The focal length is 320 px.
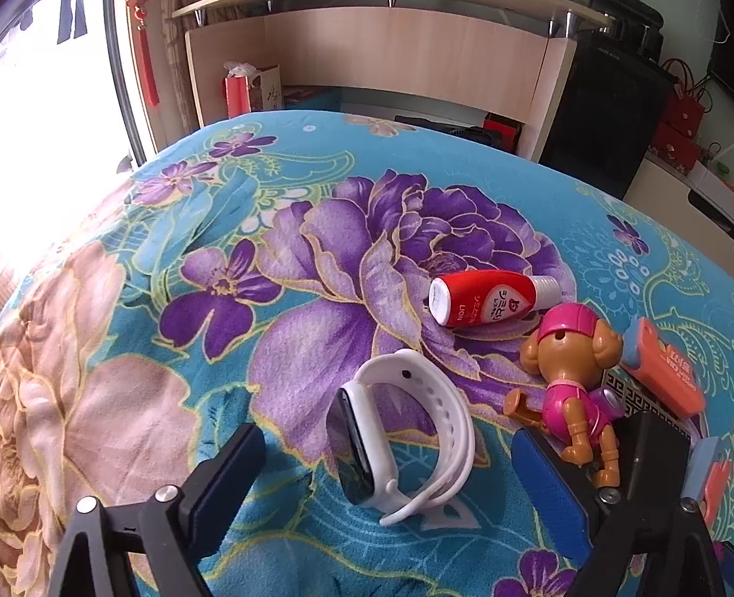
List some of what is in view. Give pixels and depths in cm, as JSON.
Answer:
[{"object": "white watch", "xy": [406, 432], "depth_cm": 11.7}]

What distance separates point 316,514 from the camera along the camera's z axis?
9.4cm

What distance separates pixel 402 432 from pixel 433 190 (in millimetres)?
175

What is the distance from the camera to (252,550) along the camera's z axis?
8.2cm

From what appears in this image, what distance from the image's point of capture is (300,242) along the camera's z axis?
182 mm

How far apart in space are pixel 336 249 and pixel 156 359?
0.367 ft

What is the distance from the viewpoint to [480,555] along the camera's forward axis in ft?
0.271

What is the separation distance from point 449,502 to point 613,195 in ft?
4.250

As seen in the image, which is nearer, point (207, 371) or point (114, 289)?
point (207, 371)

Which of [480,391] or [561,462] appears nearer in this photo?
[561,462]

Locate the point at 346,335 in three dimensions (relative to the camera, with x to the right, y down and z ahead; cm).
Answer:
(-0.9, 1.6, 14.3)

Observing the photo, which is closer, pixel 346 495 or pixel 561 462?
pixel 561 462

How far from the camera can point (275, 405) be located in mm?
121

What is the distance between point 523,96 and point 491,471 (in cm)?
133.0

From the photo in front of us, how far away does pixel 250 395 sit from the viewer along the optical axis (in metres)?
0.123

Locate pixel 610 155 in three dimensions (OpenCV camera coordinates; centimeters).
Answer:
(83.6, -53.9, 81.3)

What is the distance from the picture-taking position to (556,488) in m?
0.065

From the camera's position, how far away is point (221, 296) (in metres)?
0.155
